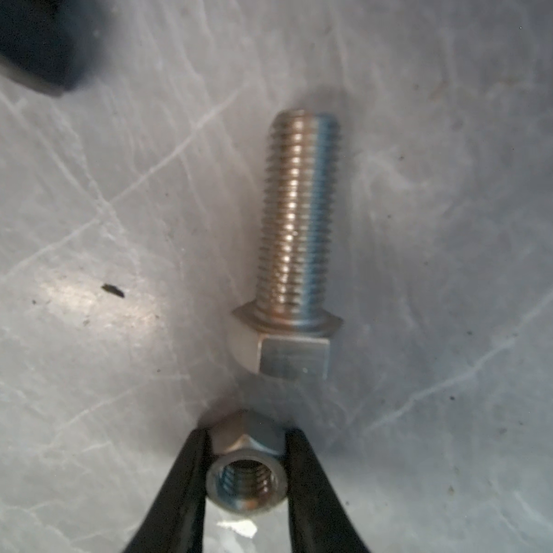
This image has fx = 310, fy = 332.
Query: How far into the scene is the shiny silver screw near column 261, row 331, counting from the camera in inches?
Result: 2.5
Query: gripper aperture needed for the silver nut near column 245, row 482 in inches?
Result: 0.7
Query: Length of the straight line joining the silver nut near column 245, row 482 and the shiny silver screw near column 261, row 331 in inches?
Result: 2.2
